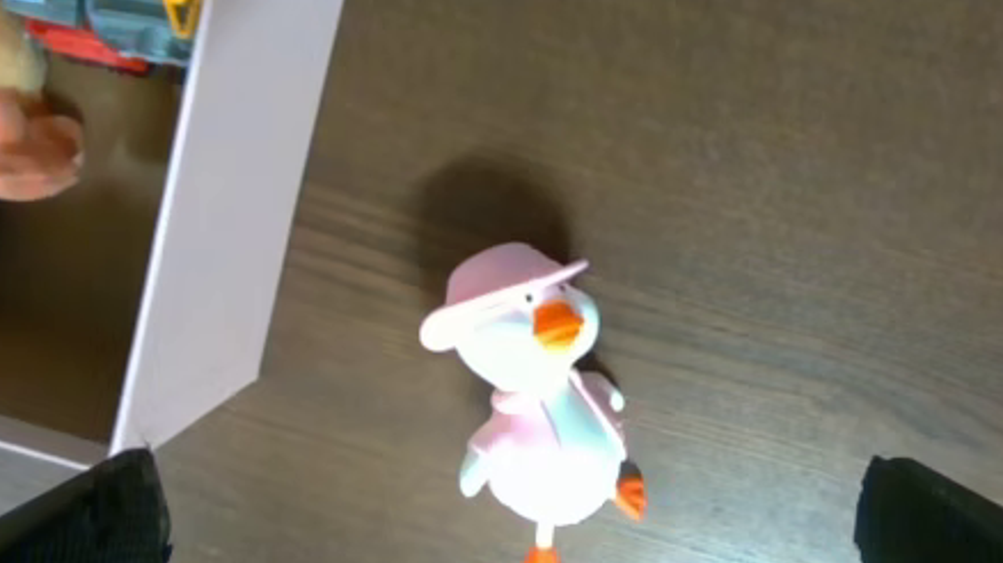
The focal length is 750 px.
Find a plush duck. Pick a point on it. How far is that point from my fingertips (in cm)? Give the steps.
Where the fingertips would meet: pixel (520, 492), depth ≈ 9.5 cm
Plush duck: pixel (516, 321), depth ≈ 25.6 cm
Ahead = object depth - fingertip depth = 25.6 - 9.5 = 16.1 cm
Right of the fingertips ≈ -0.2 cm
Down from the fingertips ≈ 0.0 cm
Distance = sqrt(ahead^2 + right^2 + down^2) = sqrt(16.1^2 + (-0.2)^2 + 0.0^2) = 16.1 cm
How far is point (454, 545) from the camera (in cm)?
31.7
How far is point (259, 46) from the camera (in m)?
0.24
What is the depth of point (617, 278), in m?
0.30
